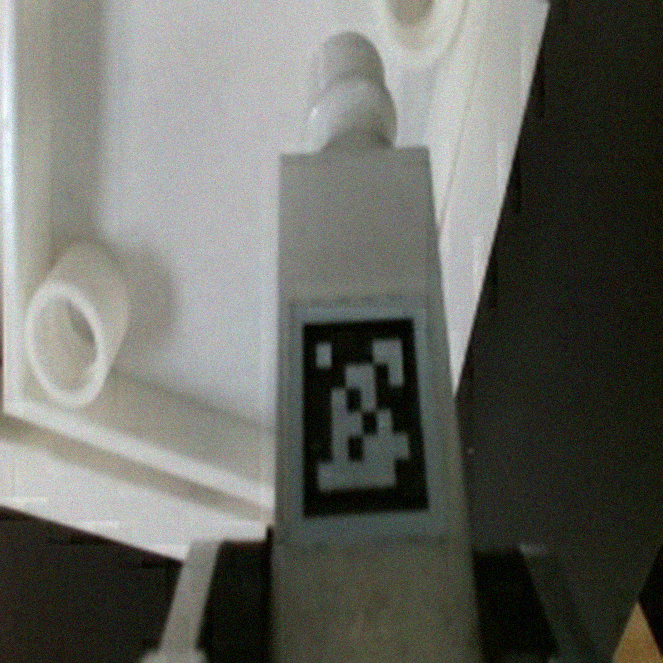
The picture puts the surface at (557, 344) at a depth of 9.5 inches.
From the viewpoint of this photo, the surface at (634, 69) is 8.0 inches away.
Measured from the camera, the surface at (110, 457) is 8.6 inches away.
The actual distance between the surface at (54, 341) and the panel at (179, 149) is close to 2.9 inches.
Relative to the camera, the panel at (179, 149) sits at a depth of 8.1 inches.
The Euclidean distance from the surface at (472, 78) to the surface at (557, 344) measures 4.2 inches.
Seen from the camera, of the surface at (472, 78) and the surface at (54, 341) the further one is the surface at (54, 341).
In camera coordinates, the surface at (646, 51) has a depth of 7.9 inches.
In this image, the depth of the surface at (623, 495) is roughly 10.6 inches.
